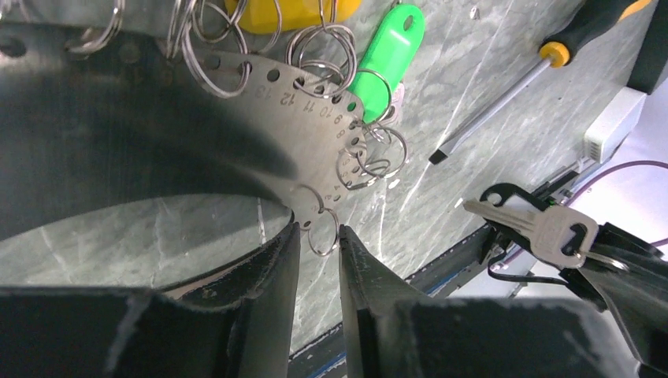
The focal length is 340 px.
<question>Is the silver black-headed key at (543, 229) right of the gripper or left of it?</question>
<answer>Right</answer>
